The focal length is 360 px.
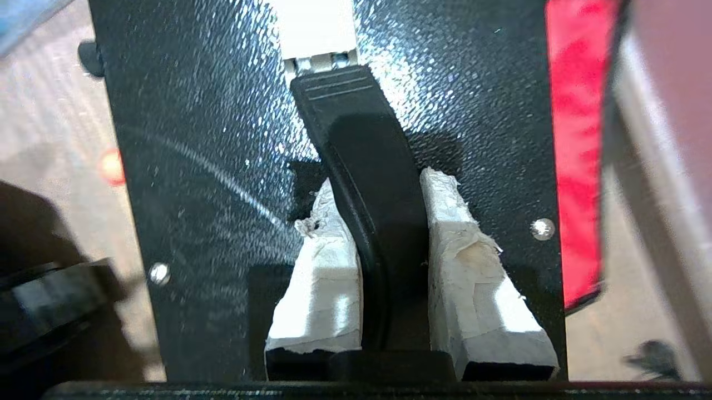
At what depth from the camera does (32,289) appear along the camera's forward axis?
339 mm

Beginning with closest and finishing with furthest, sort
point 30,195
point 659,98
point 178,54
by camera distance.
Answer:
1. point 178,54
2. point 659,98
3. point 30,195

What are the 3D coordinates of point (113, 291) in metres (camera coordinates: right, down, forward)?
(-0.309, 0.113, 0.450)

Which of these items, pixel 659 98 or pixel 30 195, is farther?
pixel 30 195

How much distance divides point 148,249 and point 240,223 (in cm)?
4.0

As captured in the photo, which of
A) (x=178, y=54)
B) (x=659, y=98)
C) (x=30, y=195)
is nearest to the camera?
(x=178, y=54)

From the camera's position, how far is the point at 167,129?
0.135 metres

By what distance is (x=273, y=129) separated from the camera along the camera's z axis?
137mm

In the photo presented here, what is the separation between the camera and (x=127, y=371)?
1.435ft

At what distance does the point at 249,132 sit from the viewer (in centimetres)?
13.7

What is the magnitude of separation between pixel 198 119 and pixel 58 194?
0.462m

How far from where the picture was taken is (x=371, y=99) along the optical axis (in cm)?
11.9

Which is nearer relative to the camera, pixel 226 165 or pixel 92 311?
pixel 226 165

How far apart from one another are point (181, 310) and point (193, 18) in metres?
0.114

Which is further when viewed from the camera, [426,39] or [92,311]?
[92,311]

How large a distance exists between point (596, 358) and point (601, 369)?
0.016 meters

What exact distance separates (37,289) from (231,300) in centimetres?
32.7

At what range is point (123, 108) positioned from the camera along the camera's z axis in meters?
0.133

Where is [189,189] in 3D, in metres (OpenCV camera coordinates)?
(-0.066, -0.005, 0.139)

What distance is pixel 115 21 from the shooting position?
5.15 inches

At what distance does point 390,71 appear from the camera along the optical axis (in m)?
0.140

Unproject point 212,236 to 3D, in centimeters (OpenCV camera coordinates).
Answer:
(-5.8, 1.4, 14.2)
